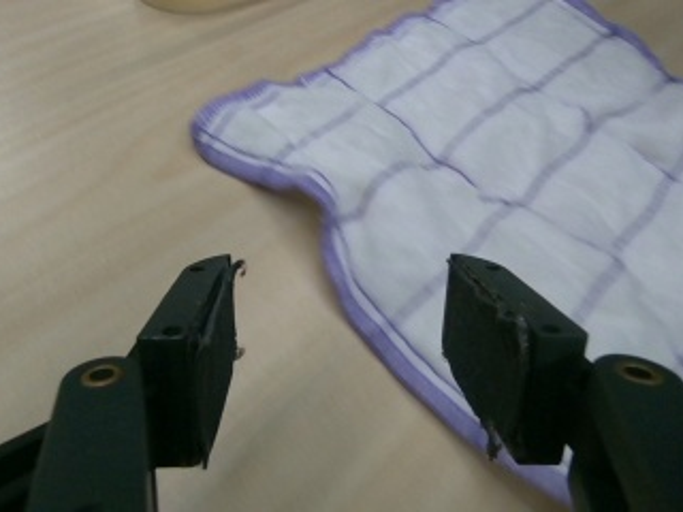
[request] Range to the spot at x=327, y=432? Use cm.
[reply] 13.8
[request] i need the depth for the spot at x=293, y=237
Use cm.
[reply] 17.7
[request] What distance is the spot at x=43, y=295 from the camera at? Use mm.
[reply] 146
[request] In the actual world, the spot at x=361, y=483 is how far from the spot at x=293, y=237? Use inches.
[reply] 3.5
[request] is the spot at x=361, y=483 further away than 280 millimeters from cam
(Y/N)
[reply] N
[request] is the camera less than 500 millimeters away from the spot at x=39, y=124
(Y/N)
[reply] Y
